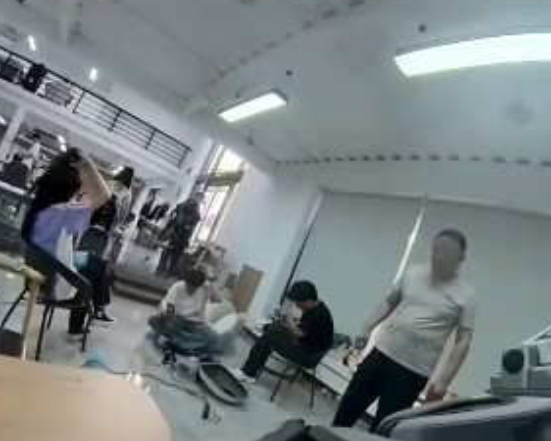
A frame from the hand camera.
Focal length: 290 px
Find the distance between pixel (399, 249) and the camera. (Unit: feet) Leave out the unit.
11.1
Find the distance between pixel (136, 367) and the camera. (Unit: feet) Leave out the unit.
6.4
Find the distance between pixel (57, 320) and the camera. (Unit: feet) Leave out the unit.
6.9
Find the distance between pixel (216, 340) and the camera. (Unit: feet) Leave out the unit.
9.1
